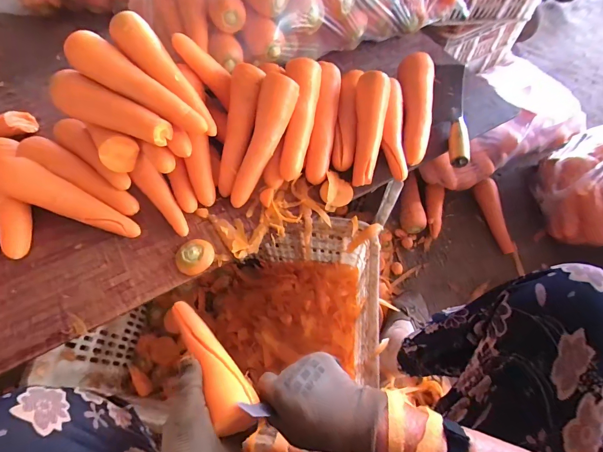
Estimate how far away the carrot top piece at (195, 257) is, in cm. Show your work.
Opposite edges: (175, 257), (215, 257)
Physical span ≈ 5.9 cm
Apparent span = 215 - 175 = 40 px
Focal length ≈ 320 px
Depth = focal length · physical span / apparent span = 320 · 5.9 / 40 = 47.2 cm
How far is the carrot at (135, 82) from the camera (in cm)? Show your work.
Opposite edges: (69, 35), (201, 133)
Physical span ≈ 23.2 cm
Apparent span = √((201 - 69)² + (133 - 35)²) = 164 px
Depth = focal length · physical span / apparent span = 320 · 23.2 / 164 = 45.3 cm
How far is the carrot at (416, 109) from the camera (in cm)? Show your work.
Opposite edges: (416, 52), (416, 165)
Physical span ≈ 20.3 cm
Apparent span = 165 - 52 = 113 px
Depth = focal length · physical span / apparent span = 320 · 20.3 / 113 = 57.5 cm
